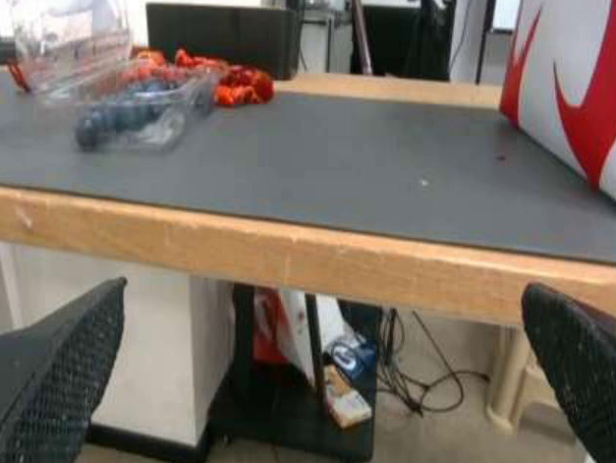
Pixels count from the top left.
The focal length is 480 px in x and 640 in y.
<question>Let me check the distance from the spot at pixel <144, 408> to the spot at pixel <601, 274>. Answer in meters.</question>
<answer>1.145 meters</answer>
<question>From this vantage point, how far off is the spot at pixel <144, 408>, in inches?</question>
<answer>46.2 inches</answer>
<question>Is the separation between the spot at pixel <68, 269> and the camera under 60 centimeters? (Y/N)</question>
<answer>N</answer>
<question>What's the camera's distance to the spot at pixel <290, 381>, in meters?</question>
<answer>1.360 meters</answer>
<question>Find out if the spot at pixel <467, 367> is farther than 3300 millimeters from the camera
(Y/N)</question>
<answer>N</answer>
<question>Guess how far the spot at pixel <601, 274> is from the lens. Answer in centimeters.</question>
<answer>22.3 centimeters</answer>
